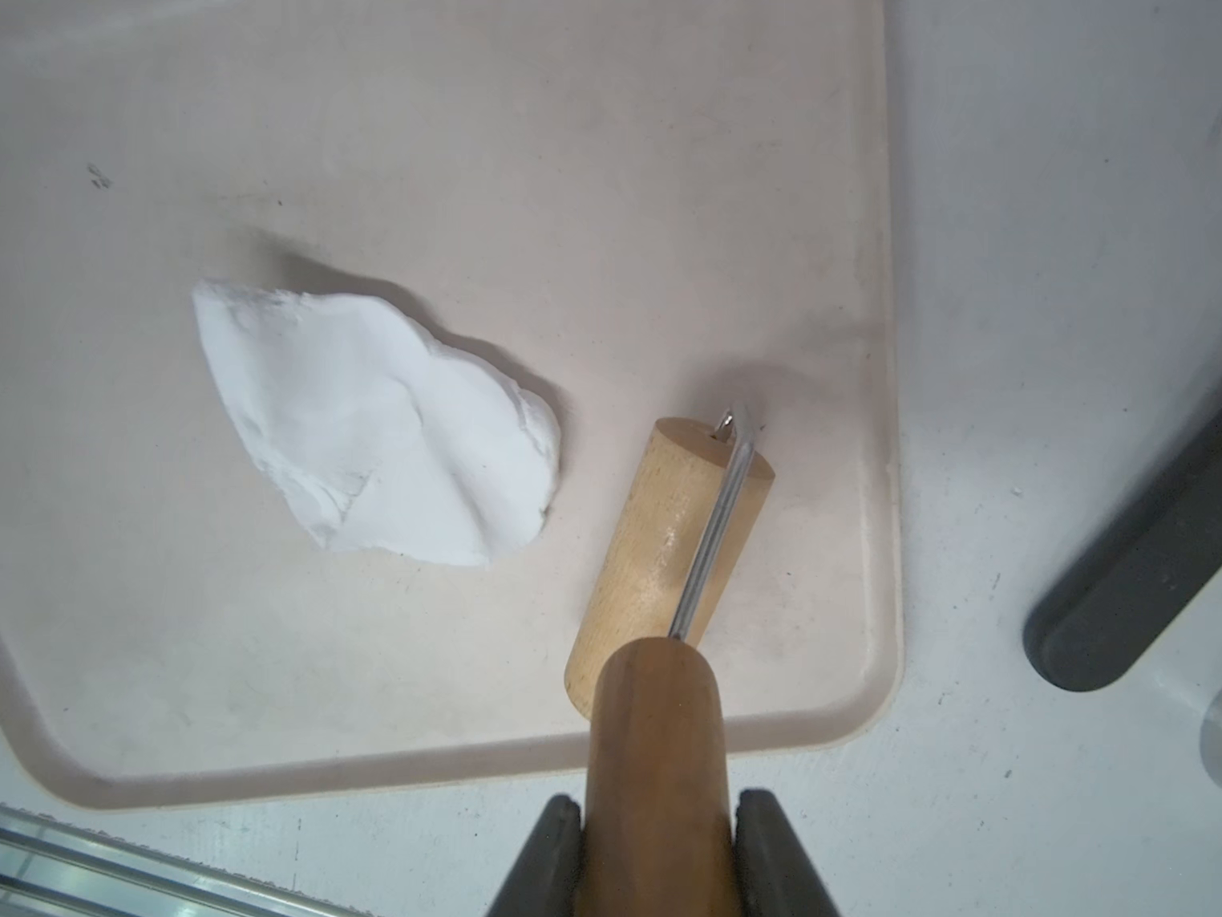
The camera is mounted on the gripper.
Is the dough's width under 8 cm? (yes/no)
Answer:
No.
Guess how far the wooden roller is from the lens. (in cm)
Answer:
It's 15.4 cm away.
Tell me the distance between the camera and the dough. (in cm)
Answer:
The camera is 18.2 cm from the dough.
